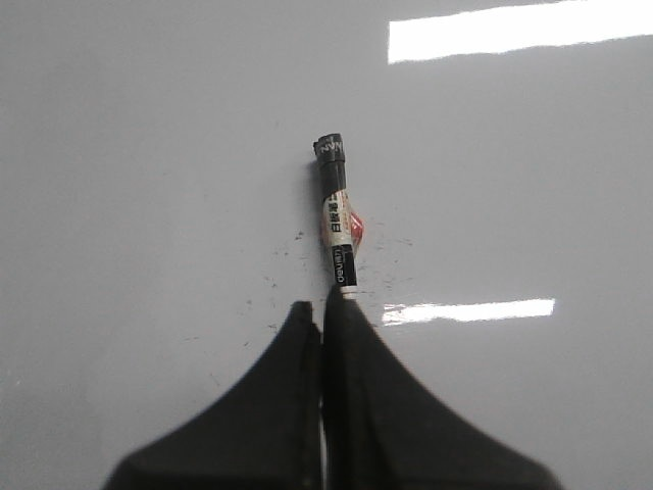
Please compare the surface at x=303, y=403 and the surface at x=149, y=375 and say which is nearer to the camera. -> Checking the surface at x=303, y=403 against the surface at x=149, y=375, the one with less depth is the surface at x=303, y=403.
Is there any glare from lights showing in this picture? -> Yes, bright white patches.
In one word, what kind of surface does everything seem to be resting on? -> Whiteboard
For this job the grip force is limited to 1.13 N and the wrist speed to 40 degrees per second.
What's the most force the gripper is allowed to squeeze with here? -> 1.13 N
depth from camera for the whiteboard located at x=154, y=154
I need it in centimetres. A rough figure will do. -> The estimated depth of the whiteboard located at x=154, y=154 from the camera is 37 centimeters.
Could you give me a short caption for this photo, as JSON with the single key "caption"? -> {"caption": "A black-and-white marker with a small red object behind it, just beyond a dark gripper"}
